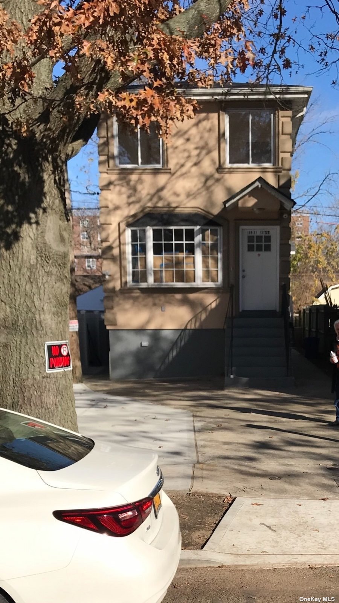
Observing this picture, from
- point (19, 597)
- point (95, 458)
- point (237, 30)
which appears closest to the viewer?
point (19, 597)

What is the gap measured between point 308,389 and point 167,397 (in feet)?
10.5

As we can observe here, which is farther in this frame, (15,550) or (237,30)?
(237,30)

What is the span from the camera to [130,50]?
6.28 meters

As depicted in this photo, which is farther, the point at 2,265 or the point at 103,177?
the point at 103,177

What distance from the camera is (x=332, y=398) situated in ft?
37.9

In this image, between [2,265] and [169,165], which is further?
[169,165]

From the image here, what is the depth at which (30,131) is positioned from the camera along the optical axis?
570 centimetres

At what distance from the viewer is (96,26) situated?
5562mm

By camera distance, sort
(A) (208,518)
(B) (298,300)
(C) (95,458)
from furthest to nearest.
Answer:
1. (B) (298,300)
2. (A) (208,518)
3. (C) (95,458)

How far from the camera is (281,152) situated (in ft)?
50.1

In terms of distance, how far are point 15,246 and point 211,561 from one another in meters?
3.47

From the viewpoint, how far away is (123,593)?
286 centimetres

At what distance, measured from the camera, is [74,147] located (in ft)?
21.5

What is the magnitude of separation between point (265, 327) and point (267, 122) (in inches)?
221

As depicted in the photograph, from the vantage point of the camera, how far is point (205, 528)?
16.7ft

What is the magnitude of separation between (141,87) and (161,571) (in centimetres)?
1353

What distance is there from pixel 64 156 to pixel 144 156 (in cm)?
958

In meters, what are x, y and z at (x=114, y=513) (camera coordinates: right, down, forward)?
(-0.29, 1.13, 2.98)

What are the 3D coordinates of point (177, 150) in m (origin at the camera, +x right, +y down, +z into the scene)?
(0.21, -4.15, 15.42)

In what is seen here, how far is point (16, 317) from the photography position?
5723mm

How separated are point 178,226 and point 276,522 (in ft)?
36.4

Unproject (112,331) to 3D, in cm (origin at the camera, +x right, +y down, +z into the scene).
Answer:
(-162, 84, 1580)
